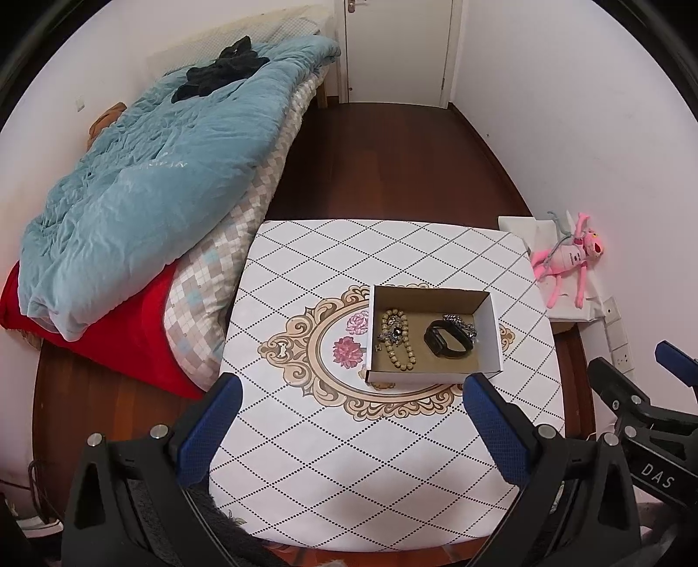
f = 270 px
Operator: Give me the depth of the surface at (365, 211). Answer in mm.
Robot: Depth: 1161 millimetres.
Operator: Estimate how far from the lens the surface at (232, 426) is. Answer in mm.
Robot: Roughly 332 millimetres.
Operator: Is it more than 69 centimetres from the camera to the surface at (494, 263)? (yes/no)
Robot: No
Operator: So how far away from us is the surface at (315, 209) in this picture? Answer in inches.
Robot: 46.1 inches, roughly.
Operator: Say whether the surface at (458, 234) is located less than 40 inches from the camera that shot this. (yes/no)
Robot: Yes
